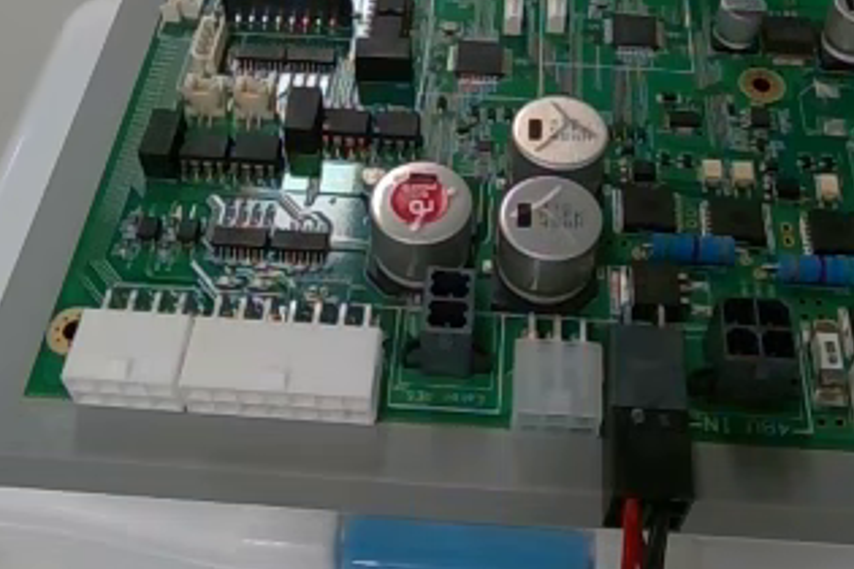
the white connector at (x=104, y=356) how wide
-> 1.8 cm
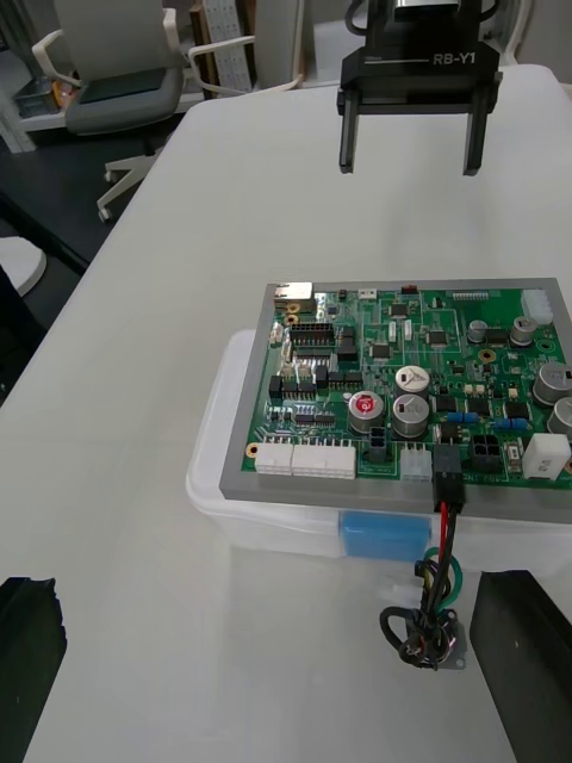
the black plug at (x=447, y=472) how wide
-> 1.3 cm
